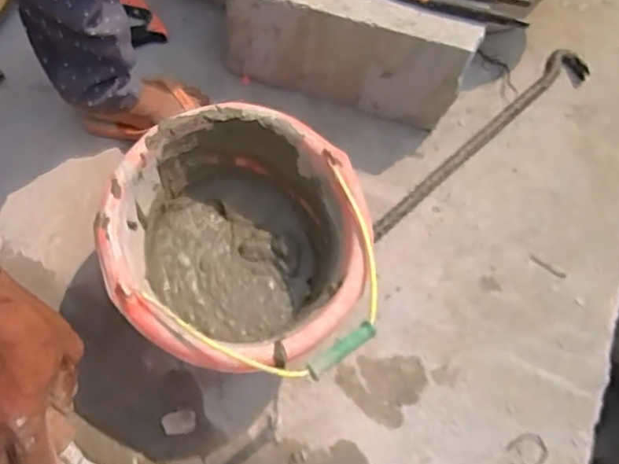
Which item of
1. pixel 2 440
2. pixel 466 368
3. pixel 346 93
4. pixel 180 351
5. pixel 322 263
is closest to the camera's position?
pixel 2 440

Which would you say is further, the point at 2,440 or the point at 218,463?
the point at 218,463

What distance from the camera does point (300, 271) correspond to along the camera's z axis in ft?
2.531

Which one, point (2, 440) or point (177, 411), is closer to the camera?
point (2, 440)

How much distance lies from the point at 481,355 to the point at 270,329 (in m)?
0.289

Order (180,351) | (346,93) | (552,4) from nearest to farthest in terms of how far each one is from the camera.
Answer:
1. (180,351)
2. (346,93)
3. (552,4)

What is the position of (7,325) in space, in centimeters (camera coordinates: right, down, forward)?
(-20.5, 6.3, 40.2)

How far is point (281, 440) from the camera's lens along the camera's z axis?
0.773m

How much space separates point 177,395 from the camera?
2.543 ft

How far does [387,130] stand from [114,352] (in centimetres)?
51.3

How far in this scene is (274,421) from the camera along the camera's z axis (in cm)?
77.9

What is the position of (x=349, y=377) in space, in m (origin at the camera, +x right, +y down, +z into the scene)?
(0.046, 0.179, 0.814)

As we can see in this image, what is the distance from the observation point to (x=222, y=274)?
0.772 m

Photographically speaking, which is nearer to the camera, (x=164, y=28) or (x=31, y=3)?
(x=31, y=3)

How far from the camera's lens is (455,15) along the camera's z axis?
2.546 ft

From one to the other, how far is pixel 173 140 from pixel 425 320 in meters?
0.417

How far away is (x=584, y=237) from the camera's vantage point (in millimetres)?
943

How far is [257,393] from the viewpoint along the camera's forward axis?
786 mm

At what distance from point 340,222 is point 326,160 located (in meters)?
0.074

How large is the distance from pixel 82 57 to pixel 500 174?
646 millimetres

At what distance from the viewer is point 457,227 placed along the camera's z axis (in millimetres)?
910

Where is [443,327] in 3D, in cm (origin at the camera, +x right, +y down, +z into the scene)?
(17.4, 12.1, 85.7)

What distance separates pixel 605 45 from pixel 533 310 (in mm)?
512
